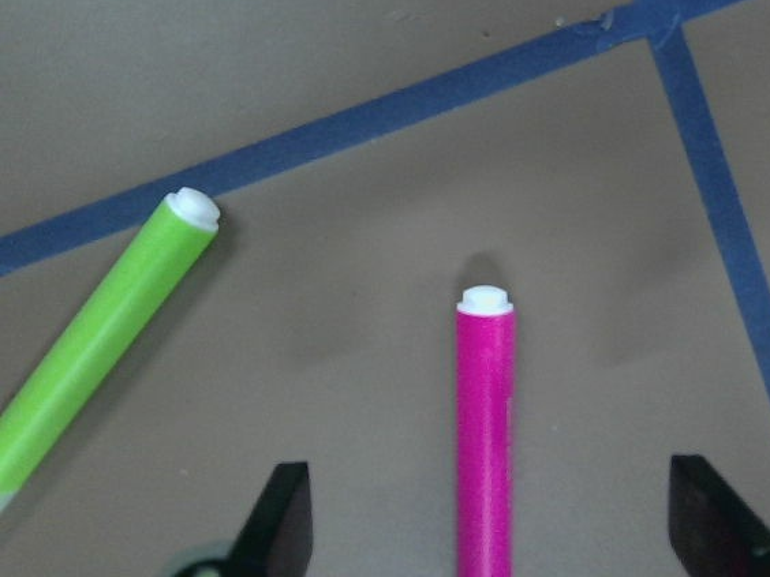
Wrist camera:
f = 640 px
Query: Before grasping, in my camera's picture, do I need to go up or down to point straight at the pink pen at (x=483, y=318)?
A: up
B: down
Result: A
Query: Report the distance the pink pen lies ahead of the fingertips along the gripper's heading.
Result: 1.1 cm
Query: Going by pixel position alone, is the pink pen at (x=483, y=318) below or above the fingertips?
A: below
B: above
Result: B
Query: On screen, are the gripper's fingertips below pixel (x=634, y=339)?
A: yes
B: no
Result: A
